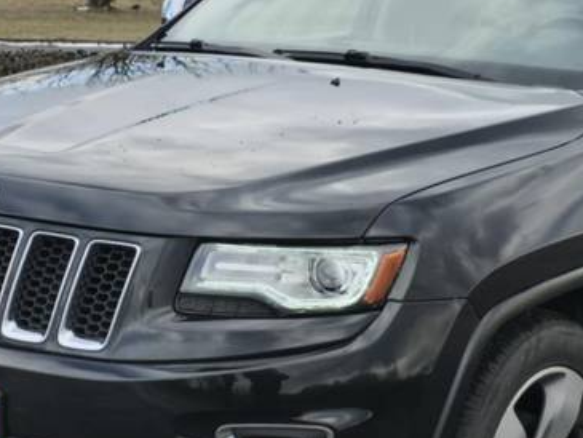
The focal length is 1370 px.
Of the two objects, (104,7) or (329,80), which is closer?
(329,80)

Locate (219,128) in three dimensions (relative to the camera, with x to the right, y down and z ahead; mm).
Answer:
(-155, -195, 3009)

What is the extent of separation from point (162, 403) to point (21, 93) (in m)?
1.25

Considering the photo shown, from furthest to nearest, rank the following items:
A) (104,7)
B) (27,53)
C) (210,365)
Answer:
(104,7) → (27,53) → (210,365)

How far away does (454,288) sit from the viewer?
2.64 meters

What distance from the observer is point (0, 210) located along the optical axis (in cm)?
277

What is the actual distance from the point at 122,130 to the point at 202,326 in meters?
0.64

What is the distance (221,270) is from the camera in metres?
2.58

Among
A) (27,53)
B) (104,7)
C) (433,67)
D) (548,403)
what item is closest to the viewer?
(548,403)

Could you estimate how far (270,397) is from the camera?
98.5 inches

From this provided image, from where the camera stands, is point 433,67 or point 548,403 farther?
point 433,67

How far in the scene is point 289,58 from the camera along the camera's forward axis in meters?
3.86

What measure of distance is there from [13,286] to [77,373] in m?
0.25

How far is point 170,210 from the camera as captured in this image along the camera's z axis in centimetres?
261

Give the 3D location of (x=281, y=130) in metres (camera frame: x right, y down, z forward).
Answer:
(-0.02, -0.19, 2.98)

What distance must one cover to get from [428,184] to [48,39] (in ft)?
81.1

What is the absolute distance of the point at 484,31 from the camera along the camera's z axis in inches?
148

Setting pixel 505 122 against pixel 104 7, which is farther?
pixel 104 7

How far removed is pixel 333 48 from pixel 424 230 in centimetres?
136

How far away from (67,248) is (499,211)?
0.87 m

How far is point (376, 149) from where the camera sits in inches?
111

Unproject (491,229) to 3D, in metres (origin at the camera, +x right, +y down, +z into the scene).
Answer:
(0.40, 0.02, 2.75)

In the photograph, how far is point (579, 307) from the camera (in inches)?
125
